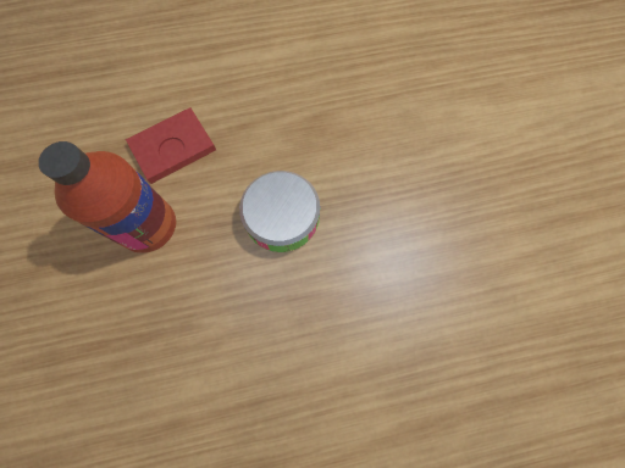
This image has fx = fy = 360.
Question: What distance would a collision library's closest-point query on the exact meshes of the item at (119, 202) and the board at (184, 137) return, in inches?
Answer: 0.7

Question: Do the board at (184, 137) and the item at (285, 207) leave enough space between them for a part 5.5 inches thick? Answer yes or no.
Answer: No.

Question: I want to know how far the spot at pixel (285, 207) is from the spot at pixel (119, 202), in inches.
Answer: 6.0

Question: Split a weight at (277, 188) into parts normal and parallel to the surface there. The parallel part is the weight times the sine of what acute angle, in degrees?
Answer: 0

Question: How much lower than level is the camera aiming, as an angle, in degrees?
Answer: 73

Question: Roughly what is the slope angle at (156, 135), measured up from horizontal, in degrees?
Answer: 1

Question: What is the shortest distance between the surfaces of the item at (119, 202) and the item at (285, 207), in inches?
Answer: 3.0

